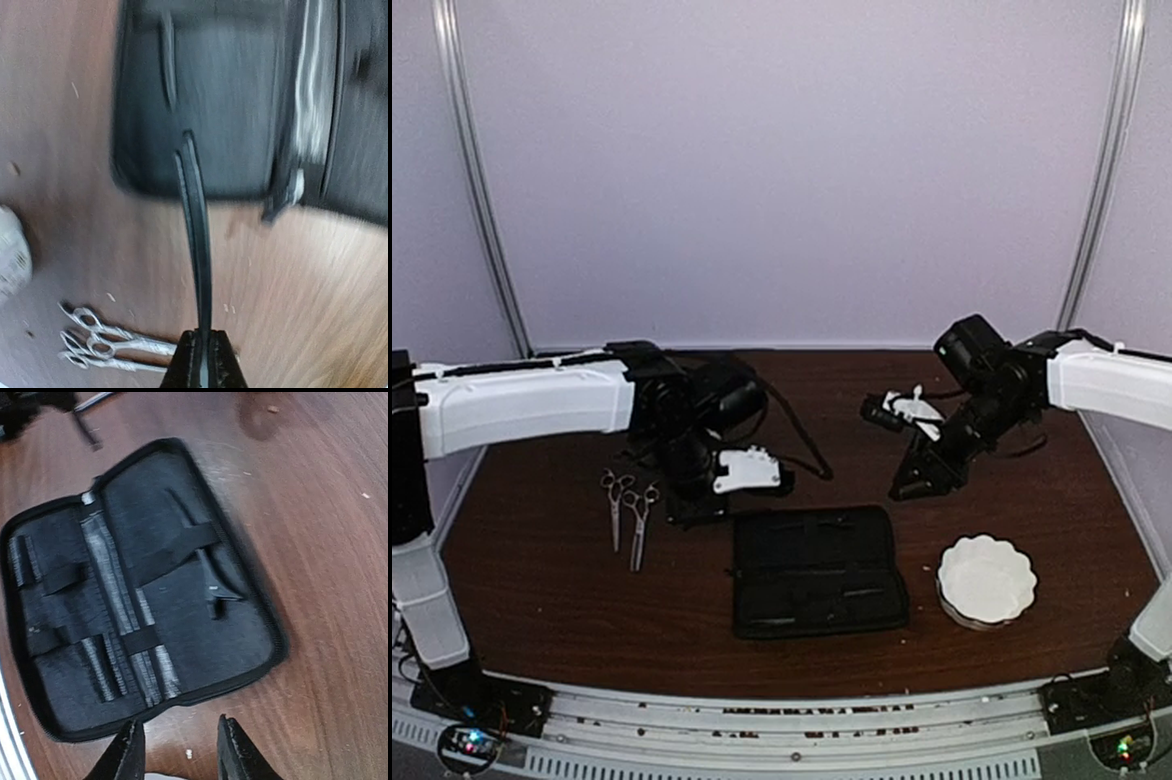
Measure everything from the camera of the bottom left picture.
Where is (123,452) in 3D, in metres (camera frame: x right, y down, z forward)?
(-0.072, -0.140, 0.257)

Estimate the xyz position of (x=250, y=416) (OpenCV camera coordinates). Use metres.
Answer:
(0.060, -0.172, 0.240)

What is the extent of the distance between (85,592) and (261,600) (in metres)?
0.145

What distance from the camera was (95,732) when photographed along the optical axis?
187 millimetres

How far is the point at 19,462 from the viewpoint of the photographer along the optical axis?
0.290m

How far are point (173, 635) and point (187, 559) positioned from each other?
2.32 inches

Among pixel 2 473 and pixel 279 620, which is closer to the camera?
pixel 279 620

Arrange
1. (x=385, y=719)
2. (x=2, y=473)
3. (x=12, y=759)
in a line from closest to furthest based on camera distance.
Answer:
(x=385, y=719) < (x=12, y=759) < (x=2, y=473)

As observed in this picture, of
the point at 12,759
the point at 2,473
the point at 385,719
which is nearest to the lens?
the point at 385,719

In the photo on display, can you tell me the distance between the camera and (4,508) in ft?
0.919

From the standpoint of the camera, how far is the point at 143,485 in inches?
9.11

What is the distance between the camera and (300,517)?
0.707 ft

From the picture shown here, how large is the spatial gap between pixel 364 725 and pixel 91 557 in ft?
0.917

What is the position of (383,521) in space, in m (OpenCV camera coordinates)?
(0.171, -0.057, 0.202)

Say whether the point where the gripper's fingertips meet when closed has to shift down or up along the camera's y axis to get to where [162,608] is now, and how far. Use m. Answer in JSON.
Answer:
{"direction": "up", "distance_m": 0.037}

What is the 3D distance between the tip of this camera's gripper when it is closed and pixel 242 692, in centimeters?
12.1

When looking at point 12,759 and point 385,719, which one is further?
point 12,759

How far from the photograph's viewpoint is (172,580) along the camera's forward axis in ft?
0.699

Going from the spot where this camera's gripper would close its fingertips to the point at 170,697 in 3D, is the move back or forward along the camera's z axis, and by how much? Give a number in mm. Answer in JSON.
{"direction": "forward", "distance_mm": 110}

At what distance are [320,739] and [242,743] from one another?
0.162 meters

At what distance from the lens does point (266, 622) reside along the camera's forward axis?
0.194 meters

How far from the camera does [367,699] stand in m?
0.182

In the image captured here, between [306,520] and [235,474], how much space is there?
75 millimetres

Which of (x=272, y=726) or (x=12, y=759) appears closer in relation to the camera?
(x=272, y=726)

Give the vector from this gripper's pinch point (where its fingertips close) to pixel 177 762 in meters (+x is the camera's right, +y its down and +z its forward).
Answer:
(-0.007, 0.095, 0.107)

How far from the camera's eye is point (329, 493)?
214 millimetres

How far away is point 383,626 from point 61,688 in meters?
0.272
